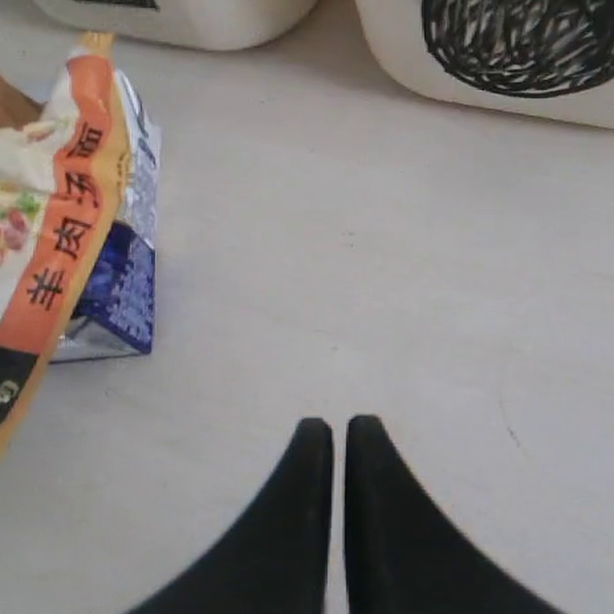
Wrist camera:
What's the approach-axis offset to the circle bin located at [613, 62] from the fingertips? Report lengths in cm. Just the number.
12.1
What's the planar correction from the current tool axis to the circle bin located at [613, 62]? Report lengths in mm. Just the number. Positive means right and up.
[88, 66]
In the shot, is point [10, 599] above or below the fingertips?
below
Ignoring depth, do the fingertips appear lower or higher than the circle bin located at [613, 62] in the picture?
lower
